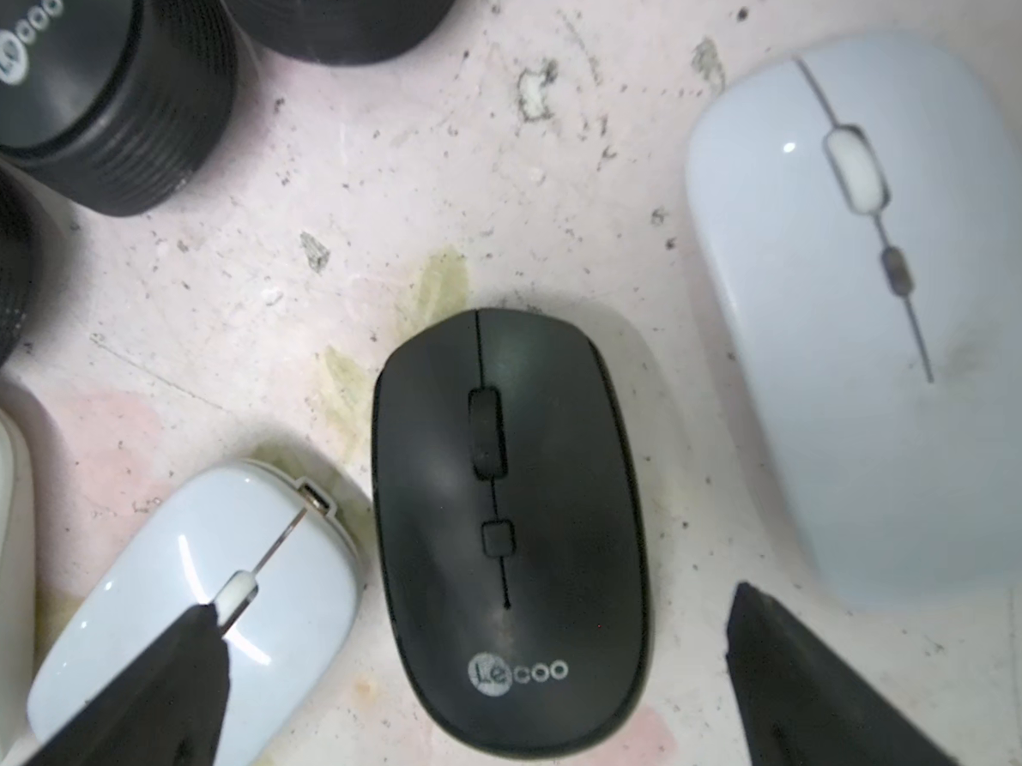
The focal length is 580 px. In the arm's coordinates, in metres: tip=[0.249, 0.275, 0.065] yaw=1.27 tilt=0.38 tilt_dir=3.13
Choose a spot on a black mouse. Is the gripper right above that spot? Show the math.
Black mouse: at (512, 545)
Where the gripper would land: (489, 553)
Gap right in the image ≈ 0.004 m
Gap up in the image ≈ 0.002 m
Image right, in the arm's axes = (cos(yaw), sin(yaw)) = (cos(1.27), sin(1.27)) = (0.296, 0.955)
Image up, in the arm's axes = (-sin(yaw), cos(yaw)) = (-0.955, 0.296)
Move = gap right · image right + gap up · image up = 0.004 · (0.296, 0.955) + 0.002 · (-0.955, 0.296) = (-0.001, 0.004) m
Target = tip + move = (0.249, 0.275) + (-0.001, 0.004) = (0.248, 0.279) m
Distance to move = √((-0.001)² + 0.004²) = 0.004 m
Lined up (within 0.02 m)? 0.004 < 0.02, so yes
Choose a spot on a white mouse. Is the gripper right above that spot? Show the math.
White mouse: at (890, 277)
Where the gripper would land: (489, 553)
Gap right in the image ≈ 0.071 m
Gap up in the image ≈ 0.055 m
Image right, in the arm's axes = (cos(yaw), sin(yaw)) = (cos(1.27), sin(1.27)) = (0.296, 0.955)
Image up, in the arm's axes = (-sin(yaw), cos(yaw)) = (-0.955, 0.296)
Move = gap right · image right + gap up · image up = 0.071 · (0.296, 0.955) + 0.055 · (-0.955, 0.296) = (-0.032, 0.084) m
Target = tip + move = (0.249, 0.275) + (-0.032, 0.084) = (0.217, 0.359) m
Distance to move = √((-0.032)² + 0.084²) = 0.090 m
Lined up (within 0.02 m)? 0.090 ≥ 0.02, so no
